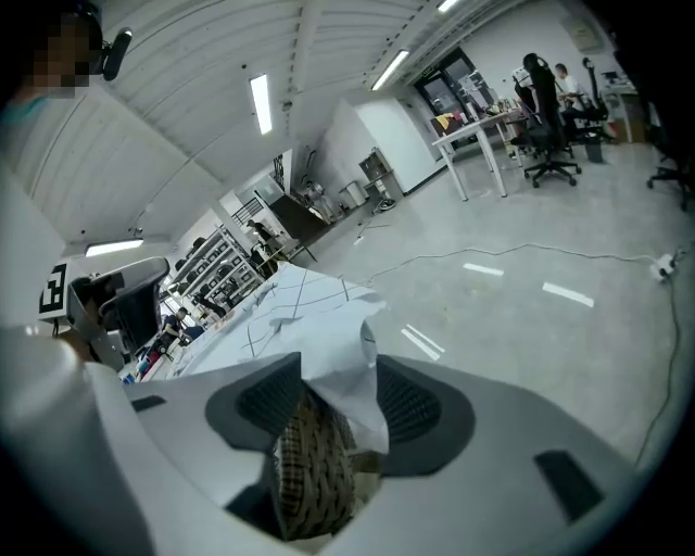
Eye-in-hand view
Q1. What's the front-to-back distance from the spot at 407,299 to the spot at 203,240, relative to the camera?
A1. 2.10m.

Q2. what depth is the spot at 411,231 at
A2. 1.89m.

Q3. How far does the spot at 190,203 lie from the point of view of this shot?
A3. 2.87m.

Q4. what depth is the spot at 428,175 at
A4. 3.58m.

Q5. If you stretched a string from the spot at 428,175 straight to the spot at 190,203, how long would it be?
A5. 5.93m.

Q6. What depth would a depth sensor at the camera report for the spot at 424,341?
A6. 0.73m.

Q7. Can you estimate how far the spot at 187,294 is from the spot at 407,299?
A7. 4.77m.

